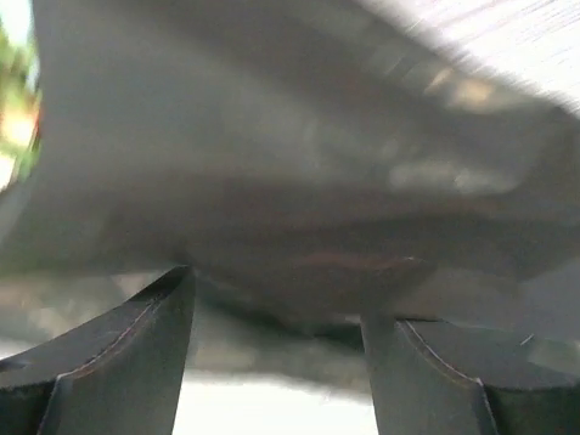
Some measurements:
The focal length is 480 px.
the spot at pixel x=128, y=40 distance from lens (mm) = 242
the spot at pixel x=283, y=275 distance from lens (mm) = 261
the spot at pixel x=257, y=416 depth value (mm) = 270
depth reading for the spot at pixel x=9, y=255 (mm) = 264
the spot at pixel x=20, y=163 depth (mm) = 279
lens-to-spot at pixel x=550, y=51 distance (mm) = 262
